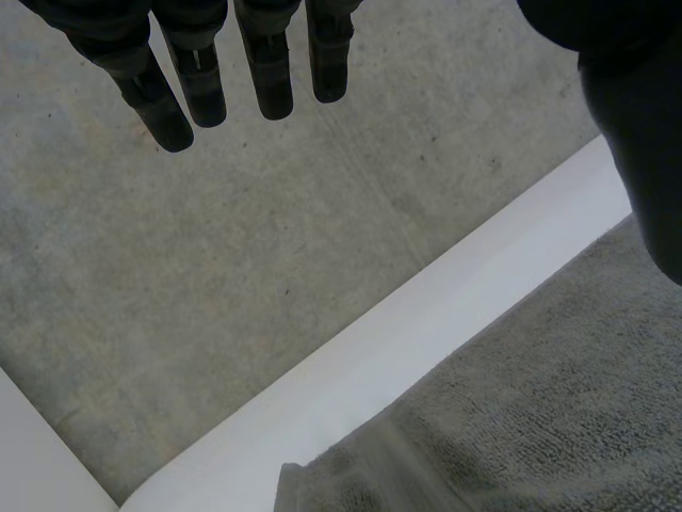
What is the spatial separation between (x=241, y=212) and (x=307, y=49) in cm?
27.6

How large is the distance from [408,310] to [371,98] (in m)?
0.352

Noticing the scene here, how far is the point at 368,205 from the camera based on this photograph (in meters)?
0.673

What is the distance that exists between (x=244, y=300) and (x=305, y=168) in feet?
0.729

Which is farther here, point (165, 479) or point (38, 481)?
point (165, 479)

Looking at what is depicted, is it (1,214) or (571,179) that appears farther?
(571,179)

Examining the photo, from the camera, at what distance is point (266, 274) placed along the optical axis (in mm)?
632

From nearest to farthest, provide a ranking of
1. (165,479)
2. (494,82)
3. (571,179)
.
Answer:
(165,479), (571,179), (494,82)

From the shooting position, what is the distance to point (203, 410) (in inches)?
23.94

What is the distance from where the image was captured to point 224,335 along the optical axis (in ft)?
2.022

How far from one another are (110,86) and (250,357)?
1.423 ft

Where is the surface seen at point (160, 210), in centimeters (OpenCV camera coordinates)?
(-25.9, -7.0, 59.5)

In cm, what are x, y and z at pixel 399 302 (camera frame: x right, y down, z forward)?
(8.4, 6.3, 61.4)

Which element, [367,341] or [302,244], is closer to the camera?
[367,341]

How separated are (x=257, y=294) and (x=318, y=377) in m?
0.163

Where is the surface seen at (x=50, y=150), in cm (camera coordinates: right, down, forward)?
(-39.4, -14.7, 56.0)

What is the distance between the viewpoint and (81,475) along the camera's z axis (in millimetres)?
539

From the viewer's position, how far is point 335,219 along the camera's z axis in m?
0.659

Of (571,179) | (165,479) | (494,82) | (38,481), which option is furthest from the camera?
(494,82)

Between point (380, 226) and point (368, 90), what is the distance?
222 millimetres

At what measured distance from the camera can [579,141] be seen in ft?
2.547

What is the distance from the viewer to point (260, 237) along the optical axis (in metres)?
0.630

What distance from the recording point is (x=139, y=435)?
58.7cm
